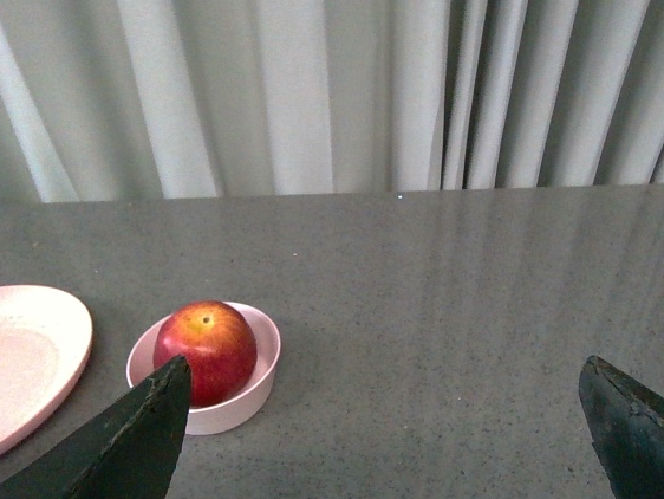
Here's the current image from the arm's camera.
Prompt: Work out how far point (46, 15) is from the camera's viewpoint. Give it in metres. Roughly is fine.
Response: roughly 0.61 m

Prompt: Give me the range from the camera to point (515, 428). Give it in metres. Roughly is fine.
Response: roughly 0.36 m

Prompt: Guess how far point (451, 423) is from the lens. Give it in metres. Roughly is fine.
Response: roughly 0.36 m

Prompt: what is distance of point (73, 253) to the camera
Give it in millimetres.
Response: roughly 608 mm

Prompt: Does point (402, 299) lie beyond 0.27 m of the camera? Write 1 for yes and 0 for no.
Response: 1

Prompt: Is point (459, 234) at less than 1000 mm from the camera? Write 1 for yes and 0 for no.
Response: 1

